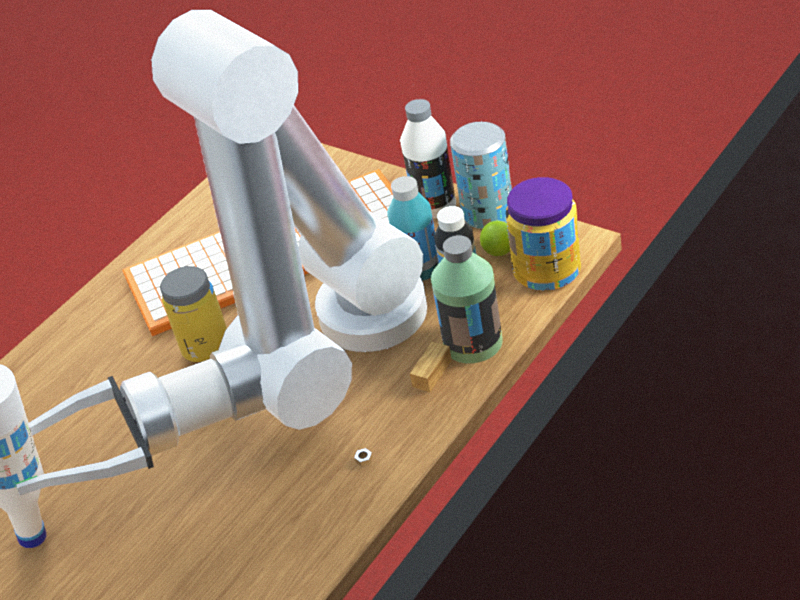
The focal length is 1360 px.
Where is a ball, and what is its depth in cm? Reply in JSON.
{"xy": [495, 238], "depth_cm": 162.2}
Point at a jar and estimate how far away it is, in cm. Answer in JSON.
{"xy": [193, 312], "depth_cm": 153.4}
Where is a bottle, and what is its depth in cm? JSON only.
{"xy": [466, 303], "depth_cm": 146.4}
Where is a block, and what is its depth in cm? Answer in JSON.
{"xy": [430, 366], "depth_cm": 150.0}
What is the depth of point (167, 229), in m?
1.79
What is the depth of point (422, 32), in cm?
374.8
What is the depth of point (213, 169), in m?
1.32
